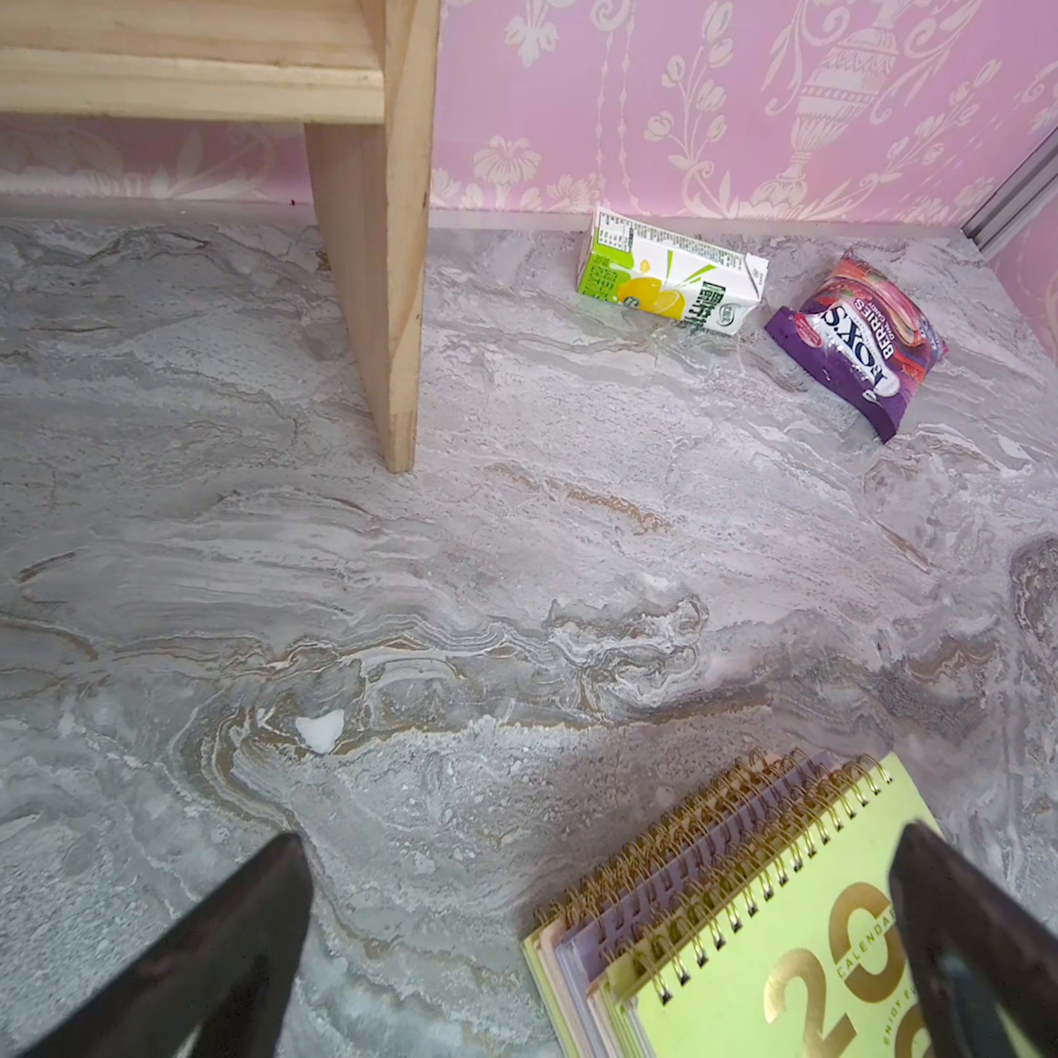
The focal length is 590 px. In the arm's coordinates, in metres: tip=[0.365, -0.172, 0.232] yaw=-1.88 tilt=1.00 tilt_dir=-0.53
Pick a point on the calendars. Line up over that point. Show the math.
Calendars: at (748, 970)
Where the gripper would land: (458, 860)
Gap right in the image ≈ 0.094 m
Gap up in the image ≈ -0.033 m
Image right, in the arm's axes = (cos(yaw), sin(yaw)) = (cos(-1.88), sin(-1.88)) = (-0.304, -0.953)
Image up, in the arm's axes = (-sin(yaw), cos(yaw)) = (0.953, -0.304)
Move = gap right · image right + gap up · image up = 0.094 · (-0.304, -0.953) + (-0.033) · (0.953, -0.304) = (-0.060, -0.080) m
New position = tip + move = (0.365, -0.172) + (-0.060, -0.080) = (0.305, -0.252) m
Length of the move = √((-0.060)² + (-0.080)²) = 0.100 m
Already lined up (within 0.02 m)? 0.100 ≥ 0.02, so no
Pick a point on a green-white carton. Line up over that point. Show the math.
Green-white carton: at (666, 284)
Where the gripper would land: (458, 860)
Gap right in the image ≈ 0.107 m
Gap up in the image ≈ 0.347 m
Image right, in the arm's axes = (cos(yaw), sin(yaw)) = (cos(-1.88), sin(-1.88)) = (-0.304, -0.953)
Image up, in the arm's axes = (-sin(yaw), cos(yaw)) = (0.953, -0.304)
Move = gap right · image right + gap up · image up = 0.107 · (-0.304, -0.953) + 0.347 · (0.953, -0.304) = (0.298, -0.207) m
New position = tip + move = (0.365, -0.172) + (0.298, -0.207) = (0.663, -0.379) m
Length of the move = √(0.298² + (-0.207)²) = 0.363 m
Already lined up (within 0.02 m)? 0.363 ≥ 0.02, so no
